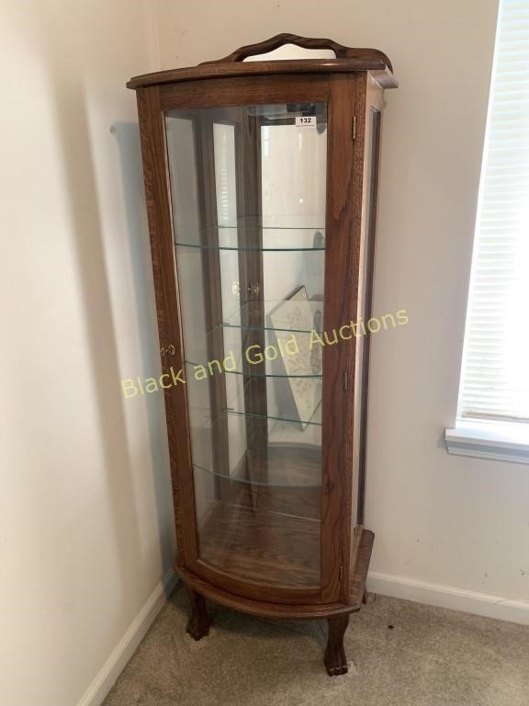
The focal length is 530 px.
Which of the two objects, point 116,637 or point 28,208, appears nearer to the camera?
point 28,208

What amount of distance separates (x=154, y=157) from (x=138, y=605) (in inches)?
54.3

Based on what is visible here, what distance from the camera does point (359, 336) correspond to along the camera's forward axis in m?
1.28

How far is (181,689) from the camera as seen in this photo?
5.07ft

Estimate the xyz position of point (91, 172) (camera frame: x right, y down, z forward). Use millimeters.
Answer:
(-436, -455, 1324)

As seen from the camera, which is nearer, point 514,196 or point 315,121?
point 315,121

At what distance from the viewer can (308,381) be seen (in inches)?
56.2

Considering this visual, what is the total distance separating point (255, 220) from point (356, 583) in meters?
1.08

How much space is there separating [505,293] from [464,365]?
245mm

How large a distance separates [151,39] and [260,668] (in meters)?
1.91

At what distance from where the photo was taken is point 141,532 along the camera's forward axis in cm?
171

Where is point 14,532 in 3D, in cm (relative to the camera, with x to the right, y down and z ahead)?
(-55, 39, 115)

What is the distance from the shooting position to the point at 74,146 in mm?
1260

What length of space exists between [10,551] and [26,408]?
0.31 meters

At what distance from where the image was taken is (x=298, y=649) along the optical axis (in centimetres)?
167

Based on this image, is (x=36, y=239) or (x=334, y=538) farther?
(x=334, y=538)

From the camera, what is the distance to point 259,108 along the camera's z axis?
3.95 ft

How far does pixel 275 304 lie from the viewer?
1.49 meters

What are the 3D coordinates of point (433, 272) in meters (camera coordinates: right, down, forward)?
(0.49, -0.23, 1.51)

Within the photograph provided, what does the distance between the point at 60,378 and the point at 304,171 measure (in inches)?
30.5

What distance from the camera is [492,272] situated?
1508 millimetres
